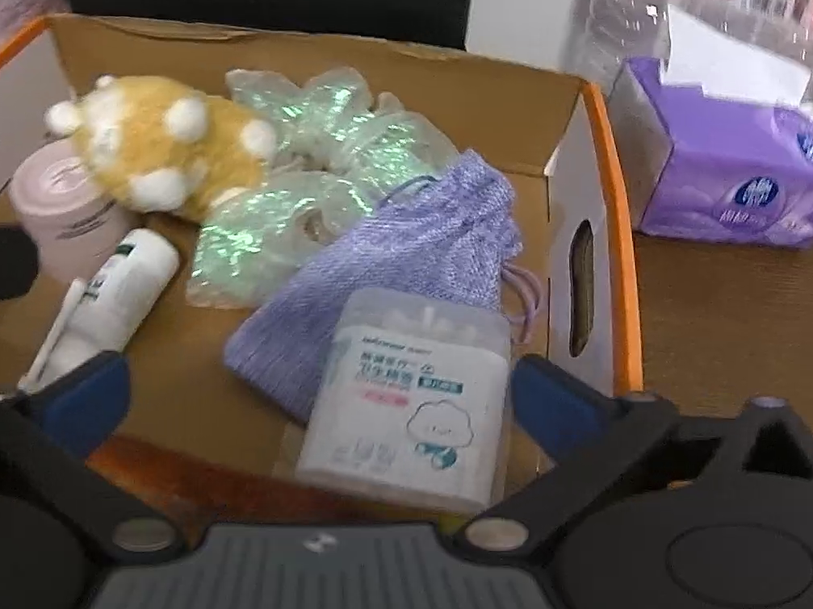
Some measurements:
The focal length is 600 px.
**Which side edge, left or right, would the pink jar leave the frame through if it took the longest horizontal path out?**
right

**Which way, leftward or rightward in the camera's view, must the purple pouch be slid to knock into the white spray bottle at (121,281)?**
leftward

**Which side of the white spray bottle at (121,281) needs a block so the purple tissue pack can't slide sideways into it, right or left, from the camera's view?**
right

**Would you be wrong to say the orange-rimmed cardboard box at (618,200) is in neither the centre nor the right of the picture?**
yes

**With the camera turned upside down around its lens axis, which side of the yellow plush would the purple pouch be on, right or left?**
left

